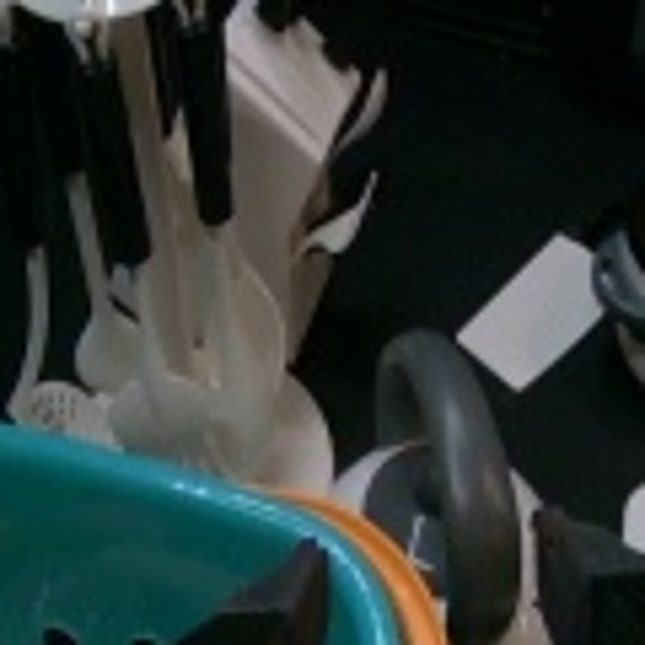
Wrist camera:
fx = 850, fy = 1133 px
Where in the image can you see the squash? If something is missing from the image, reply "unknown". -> unknown
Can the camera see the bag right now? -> no
